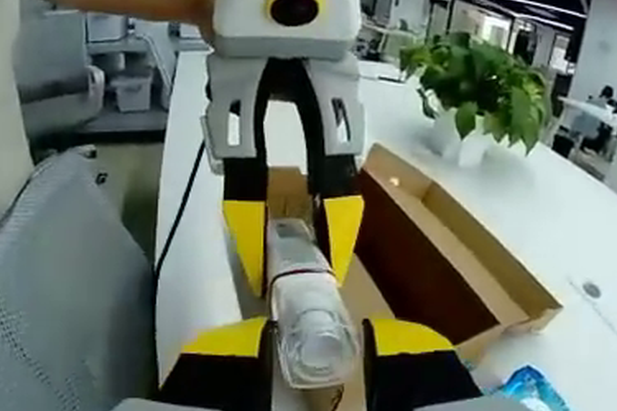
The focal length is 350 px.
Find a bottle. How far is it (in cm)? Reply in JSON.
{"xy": [318, 334], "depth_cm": 10.1}
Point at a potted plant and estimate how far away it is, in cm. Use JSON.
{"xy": [474, 87], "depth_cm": 64.6}
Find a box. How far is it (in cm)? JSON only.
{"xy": [471, 290], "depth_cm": 27.8}
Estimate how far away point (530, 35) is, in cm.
516.7
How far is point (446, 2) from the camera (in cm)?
586.6
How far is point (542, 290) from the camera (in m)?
0.342
